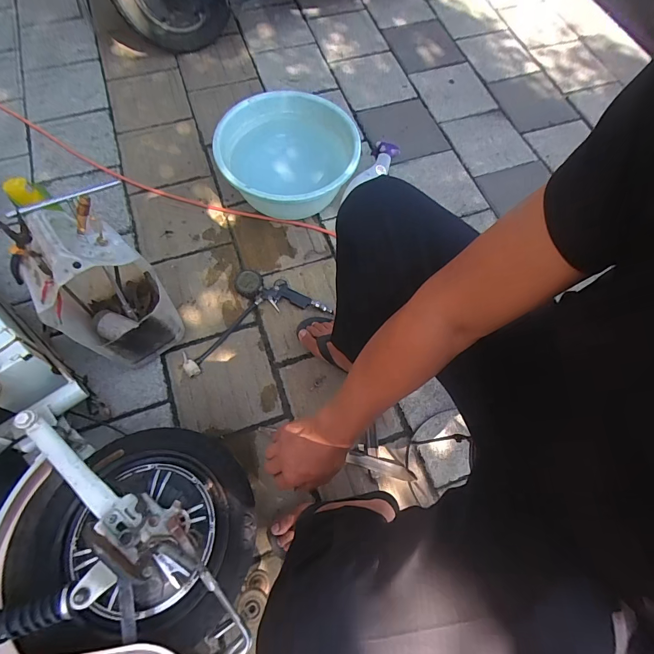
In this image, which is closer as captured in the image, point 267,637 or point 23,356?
point 267,637

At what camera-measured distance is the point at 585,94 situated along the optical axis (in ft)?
3.996

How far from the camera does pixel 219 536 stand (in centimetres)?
59.4

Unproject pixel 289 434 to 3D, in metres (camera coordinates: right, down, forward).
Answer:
(-0.055, 0.156, 0.523)

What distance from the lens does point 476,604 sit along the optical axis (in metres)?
0.293

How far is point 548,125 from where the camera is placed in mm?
1180

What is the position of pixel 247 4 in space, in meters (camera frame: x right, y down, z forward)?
(-0.234, -0.953, 1.064)

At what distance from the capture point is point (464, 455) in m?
0.812

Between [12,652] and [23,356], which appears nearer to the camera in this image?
[12,652]

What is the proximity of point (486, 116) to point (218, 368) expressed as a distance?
3.735 feet

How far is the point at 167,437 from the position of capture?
0.674 meters

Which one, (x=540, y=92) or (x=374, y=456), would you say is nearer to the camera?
(x=374, y=456)

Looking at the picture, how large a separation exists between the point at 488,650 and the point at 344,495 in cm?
49.0

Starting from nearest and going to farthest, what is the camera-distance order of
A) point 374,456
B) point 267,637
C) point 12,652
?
point 267,637, point 12,652, point 374,456

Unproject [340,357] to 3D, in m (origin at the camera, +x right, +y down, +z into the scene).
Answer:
(0.032, 0.069, 0.818)

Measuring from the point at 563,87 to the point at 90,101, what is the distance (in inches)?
61.26

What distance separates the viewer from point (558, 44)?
130.5cm

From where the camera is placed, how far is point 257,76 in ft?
3.755

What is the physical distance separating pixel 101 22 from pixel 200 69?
0.316 meters

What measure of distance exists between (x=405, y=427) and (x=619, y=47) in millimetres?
1554

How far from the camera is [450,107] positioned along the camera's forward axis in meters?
1.158

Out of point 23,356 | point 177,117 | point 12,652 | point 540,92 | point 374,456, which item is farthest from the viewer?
point 540,92

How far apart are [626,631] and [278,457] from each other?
408 millimetres
